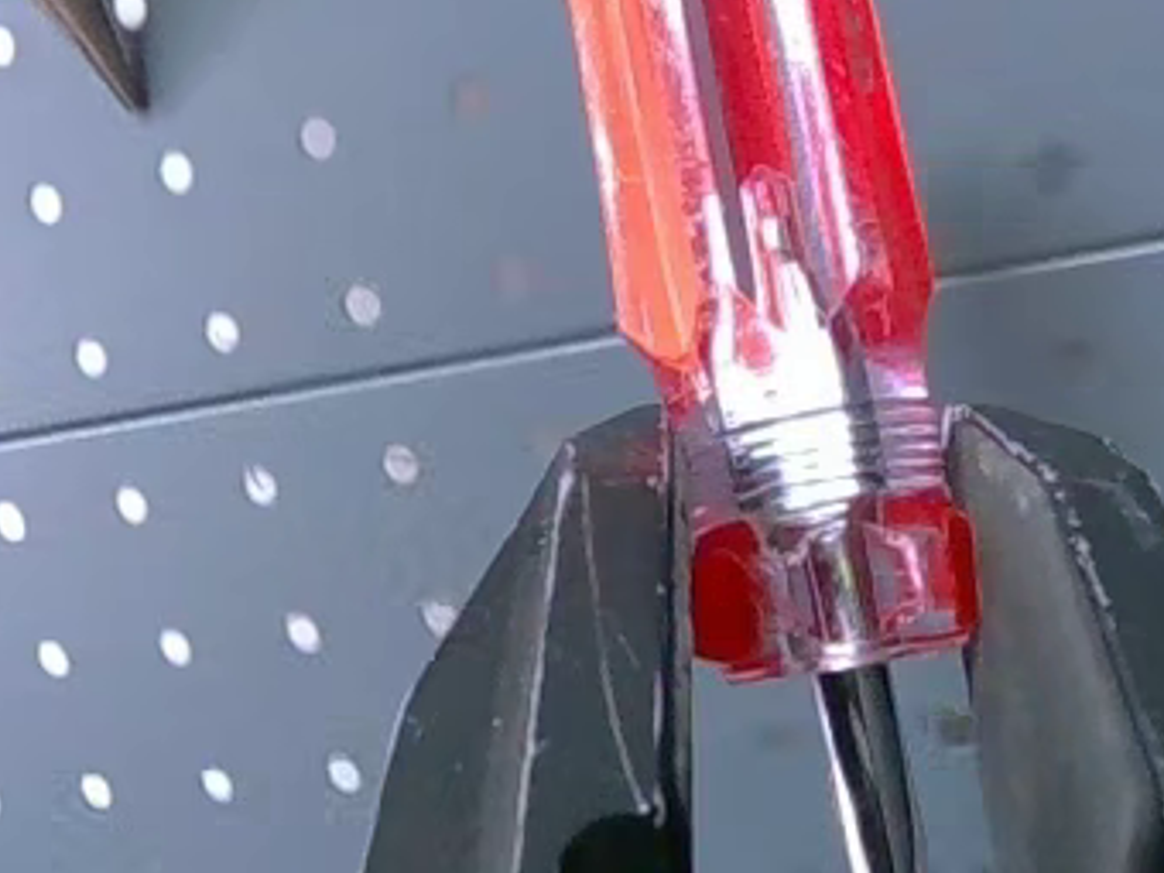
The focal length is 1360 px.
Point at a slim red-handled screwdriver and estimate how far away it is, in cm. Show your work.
Location: (744, 111)
Edge pixels: (628, 335), (932, 281)
Span in the image = sqrt((932 - 628)^2 + (335 - 281)^2) = 309 px
Physical span ≈ 2.3 cm
Depth = focal length * physical span / span in the image = 1360 * 2.3 / 309 = 10.1 cm
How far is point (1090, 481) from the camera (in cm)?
8.6
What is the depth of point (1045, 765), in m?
0.077
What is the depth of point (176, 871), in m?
0.225
